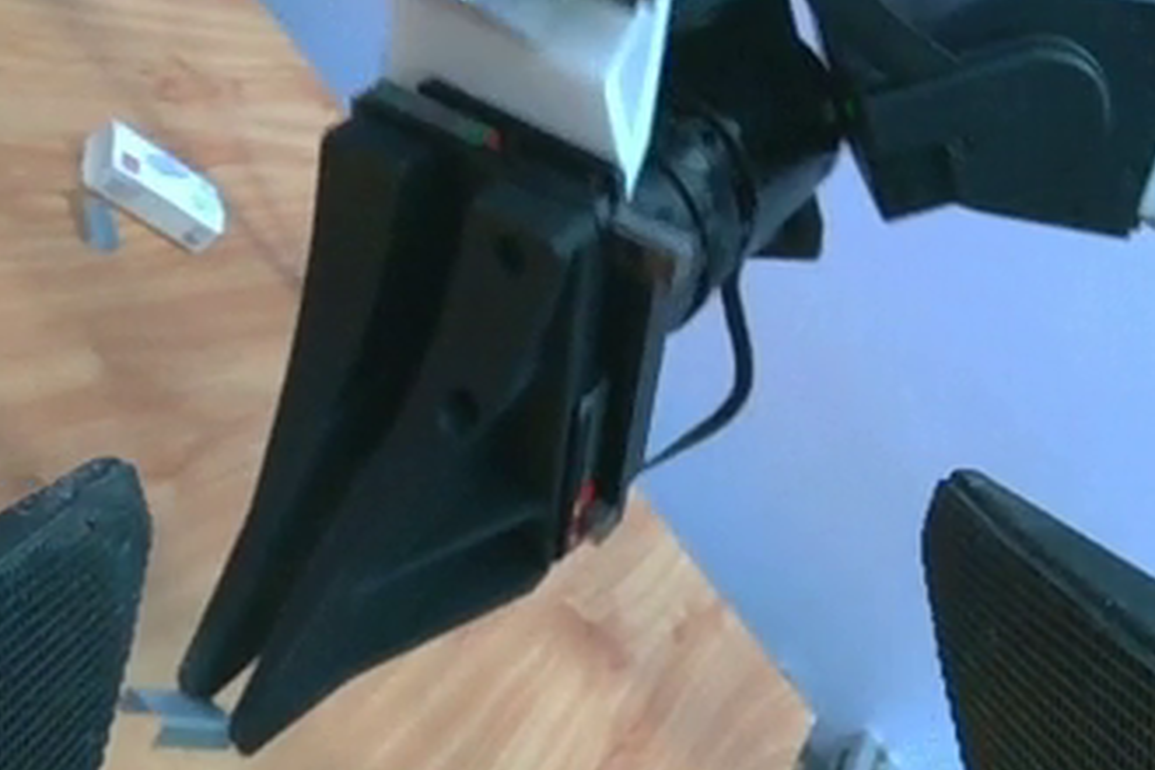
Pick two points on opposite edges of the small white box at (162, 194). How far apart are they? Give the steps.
Real size ~ 6.0 cm
Edges: (89, 144), (219, 233)
Size in the image = sqrt((219 - 89)**2 + (233 - 144)**2) = 158 px
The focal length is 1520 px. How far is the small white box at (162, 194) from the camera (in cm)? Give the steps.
Distance = focal length * real size / size in the image = 1520 * 6.0 / 158 = 57.7 cm
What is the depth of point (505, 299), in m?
0.284
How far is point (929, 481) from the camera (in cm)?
81.8
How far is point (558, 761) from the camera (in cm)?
56.8
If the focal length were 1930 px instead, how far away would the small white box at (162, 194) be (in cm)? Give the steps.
Distance = focal length * real size / size in the image = 1930 * 6.0 / 158 = 73.3 cm
